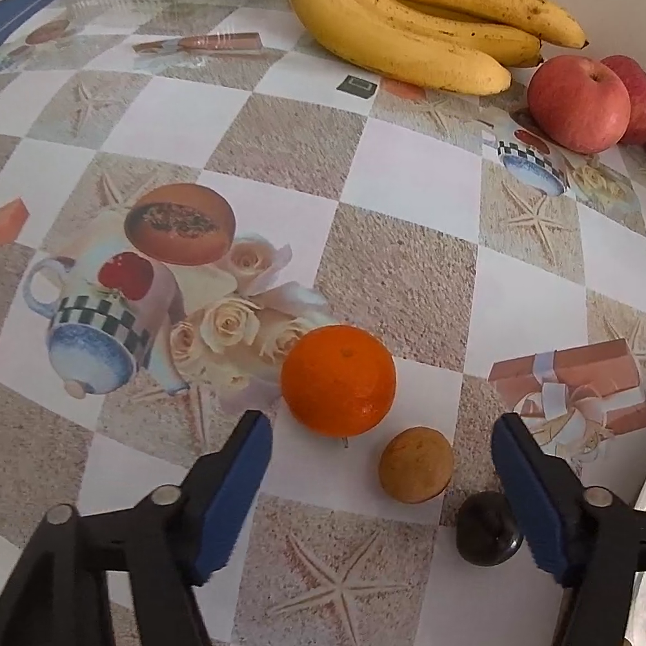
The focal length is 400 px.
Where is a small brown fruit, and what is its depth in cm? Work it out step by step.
Pixel: (414, 464)
Edge pixels: (377, 465), (454, 465)
Apparent size = 454 − 377 = 77 px
Actual size ≈ 2.4 cm
Distance from the camera = focal length × actual size / apparent size = 400 × 2.4 / 77 = 12.5 cm
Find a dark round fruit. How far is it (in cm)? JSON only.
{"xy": [488, 528], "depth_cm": 11.3}
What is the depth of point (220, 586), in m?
0.103
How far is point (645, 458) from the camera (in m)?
0.158
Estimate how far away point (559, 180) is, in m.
0.215
